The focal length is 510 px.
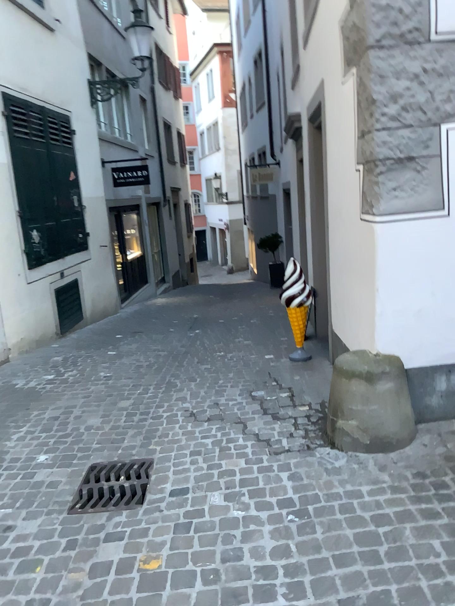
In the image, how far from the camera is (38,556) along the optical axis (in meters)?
2.10

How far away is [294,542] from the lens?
1.97m

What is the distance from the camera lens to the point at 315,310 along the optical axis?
15.8 ft

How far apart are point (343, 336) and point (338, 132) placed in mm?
1446

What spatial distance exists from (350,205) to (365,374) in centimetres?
114

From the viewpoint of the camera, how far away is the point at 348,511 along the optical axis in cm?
211

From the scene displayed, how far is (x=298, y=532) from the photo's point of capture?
202 centimetres

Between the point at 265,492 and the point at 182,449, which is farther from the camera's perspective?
the point at 182,449

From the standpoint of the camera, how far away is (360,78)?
2.63m

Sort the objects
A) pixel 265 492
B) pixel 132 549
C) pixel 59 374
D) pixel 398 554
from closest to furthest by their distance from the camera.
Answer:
pixel 398 554
pixel 132 549
pixel 265 492
pixel 59 374

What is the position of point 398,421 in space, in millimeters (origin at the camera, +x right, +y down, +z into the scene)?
(884, 645, 2605)

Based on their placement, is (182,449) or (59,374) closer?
(182,449)

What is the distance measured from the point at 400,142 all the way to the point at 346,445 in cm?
159

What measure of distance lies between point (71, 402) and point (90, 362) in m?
1.10

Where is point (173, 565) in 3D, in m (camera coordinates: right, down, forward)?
(-0.20, 1.03, 1.94)

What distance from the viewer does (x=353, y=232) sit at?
3162 mm

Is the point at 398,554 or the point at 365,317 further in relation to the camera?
the point at 365,317

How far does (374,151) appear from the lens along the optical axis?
258 cm

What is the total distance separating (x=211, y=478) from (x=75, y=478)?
0.76m

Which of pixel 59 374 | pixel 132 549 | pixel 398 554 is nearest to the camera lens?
pixel 398 554

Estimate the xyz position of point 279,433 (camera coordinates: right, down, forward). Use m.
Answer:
(0.31, 0.80, 2.96)

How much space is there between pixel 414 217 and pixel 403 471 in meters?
1.27

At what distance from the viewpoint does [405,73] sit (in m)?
2.51
